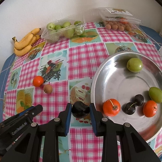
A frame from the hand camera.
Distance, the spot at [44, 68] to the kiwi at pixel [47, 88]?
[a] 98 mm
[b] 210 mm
a
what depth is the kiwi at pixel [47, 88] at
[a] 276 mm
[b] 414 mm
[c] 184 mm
c
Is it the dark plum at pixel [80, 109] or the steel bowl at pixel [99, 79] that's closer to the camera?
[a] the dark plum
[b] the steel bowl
a
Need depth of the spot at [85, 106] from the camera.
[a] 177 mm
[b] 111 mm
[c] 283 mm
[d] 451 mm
b
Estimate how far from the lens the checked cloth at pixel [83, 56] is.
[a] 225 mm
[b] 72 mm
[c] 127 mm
a
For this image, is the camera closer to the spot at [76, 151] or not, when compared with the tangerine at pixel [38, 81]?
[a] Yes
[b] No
a
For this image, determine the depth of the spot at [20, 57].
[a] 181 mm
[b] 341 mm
b
